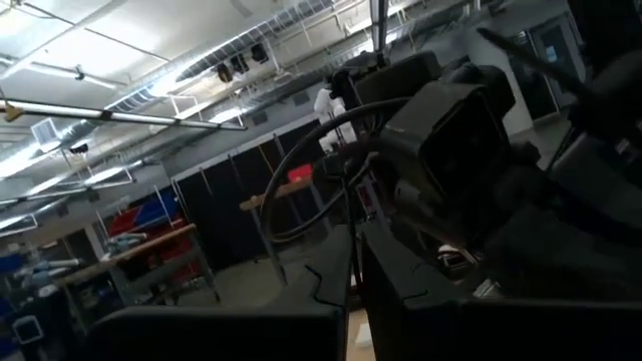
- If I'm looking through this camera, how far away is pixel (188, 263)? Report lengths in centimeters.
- about 382.6 cm
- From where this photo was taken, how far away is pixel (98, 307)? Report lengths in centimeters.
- about 316.4 cm
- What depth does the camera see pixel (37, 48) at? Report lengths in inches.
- about 115.1 in
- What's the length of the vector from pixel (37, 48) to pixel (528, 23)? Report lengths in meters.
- about 5.772 m
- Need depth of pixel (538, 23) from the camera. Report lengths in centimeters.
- about 447.0 cm
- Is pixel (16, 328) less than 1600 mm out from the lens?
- no
